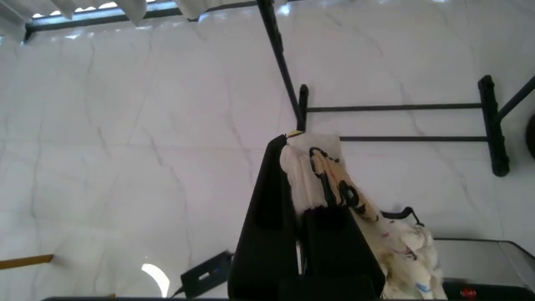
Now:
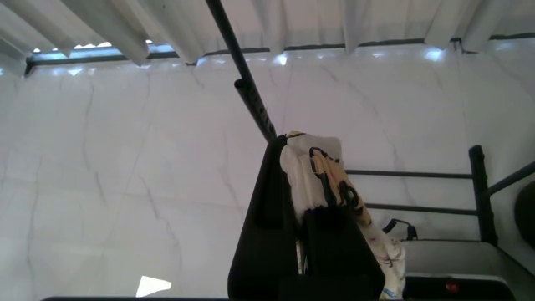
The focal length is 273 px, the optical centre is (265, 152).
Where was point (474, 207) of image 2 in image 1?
[484, 134]
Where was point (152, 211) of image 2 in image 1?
[156, 159]
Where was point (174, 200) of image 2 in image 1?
[178, 147]
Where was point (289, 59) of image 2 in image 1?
[293, 10]
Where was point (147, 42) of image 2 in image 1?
[147, 1]
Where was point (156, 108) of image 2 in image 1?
[158, 63]
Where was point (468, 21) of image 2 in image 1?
out of view
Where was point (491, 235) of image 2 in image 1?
[501, 158]
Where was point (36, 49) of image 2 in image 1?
[36, 14]
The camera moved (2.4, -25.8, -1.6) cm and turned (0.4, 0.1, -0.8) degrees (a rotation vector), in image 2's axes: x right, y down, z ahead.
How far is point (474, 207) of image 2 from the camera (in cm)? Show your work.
Same point in image 1: (484, 134)
Lens distortion: small
With the camera's turn undone = (484, 134) rotated by (-0.4, -0.1, 0.8) degrees = (483, 139)
Shift in y = 139 − 207 = -68 px
Pixels from centre = 139 − 152 = -13 px
Depth = (focal length × move down − pixels from centre × move ahead) ÷ shift = (273 × (-25.8) − (-13) × (-1.6)) ÷ (-68) = (-7043.4 − 20.8) ÷ (-68) = -7064.2 ÷ (-68) = 103.9 cm
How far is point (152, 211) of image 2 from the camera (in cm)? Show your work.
Same point in image 1: (156, 159)
Lens distortion: small
With the camera's turn undone = (156, 159) rotated by (-0.4, -0.1, 0.8) degrees = (155, 159)
Shift in y = 159 − 211 = -52 px
Pixels from centre = 159 − 152 = 7 px
Depth = (focal length × move down − pixels from centre × move ahead) ÷ shift = (273 × (-25.8) − 7 × (-1.6)) ÷ (-52) = (-7043.4 − (-11.2)) ÷ (-52) = -7032.2 ÷ (-52) = 135.2 cm
